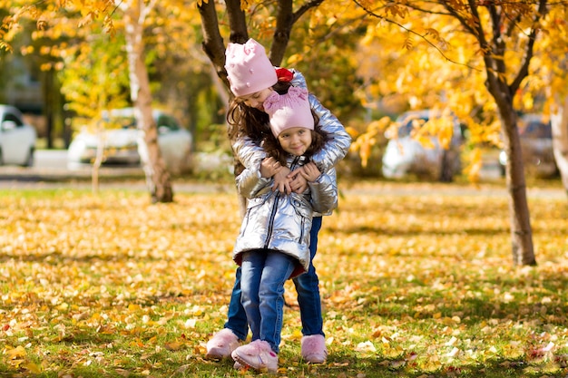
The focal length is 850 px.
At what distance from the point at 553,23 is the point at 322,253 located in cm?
360

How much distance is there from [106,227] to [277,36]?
18.3ft

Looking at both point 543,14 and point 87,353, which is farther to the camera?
point 543,14

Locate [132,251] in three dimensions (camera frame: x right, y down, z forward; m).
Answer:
(-1.58, 0.65, 8.85)

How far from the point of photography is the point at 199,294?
6.65m

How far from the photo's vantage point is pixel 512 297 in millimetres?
6738

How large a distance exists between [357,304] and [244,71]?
2.79 m

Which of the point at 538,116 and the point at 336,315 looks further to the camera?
the point at 538,116

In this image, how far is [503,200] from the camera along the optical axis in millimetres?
16516

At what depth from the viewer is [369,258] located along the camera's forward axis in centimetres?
897

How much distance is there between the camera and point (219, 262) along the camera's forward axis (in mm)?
8344

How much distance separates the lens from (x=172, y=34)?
14.8 metres

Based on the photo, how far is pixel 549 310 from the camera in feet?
20.6

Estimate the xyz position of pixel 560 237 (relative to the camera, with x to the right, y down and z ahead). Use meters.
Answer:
(3.58, 0.62, 11.00)

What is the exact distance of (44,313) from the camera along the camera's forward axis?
18.3ft

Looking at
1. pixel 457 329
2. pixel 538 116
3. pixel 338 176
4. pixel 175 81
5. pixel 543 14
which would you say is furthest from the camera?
pixel 175 81

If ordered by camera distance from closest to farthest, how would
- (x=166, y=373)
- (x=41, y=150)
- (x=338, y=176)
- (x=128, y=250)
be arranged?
(x=166, y=373)
(x=128, y=250)
(x=338, y=176)
(x=41, y=150)

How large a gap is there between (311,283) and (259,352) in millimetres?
562

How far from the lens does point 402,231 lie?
11.5 m

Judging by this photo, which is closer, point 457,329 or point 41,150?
point 457,329

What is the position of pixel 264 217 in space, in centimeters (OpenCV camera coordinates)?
(-10, 14, 424)

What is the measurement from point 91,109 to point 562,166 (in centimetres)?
771

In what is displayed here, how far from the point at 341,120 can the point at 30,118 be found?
40029mm
